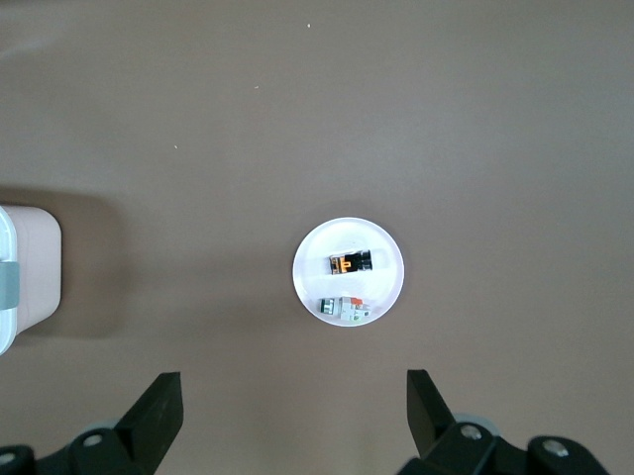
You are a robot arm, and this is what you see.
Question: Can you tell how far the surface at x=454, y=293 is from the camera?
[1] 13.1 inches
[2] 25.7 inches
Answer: [2] 25.7 inches

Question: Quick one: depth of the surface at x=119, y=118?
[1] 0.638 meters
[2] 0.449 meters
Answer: [1] 0.638 meters

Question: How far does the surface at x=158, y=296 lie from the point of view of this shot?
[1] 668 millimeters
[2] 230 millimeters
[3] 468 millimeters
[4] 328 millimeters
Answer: [1] 668 millimeters

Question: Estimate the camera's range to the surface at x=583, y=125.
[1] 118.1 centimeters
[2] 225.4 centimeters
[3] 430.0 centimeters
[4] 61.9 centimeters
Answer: [4] 61.9 centimeters

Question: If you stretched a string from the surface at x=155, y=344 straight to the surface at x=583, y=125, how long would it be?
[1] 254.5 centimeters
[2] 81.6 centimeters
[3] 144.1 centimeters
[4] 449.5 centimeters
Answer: [2] 81.6 centimeters

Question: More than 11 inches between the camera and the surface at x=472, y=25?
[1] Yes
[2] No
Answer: [1] Yes

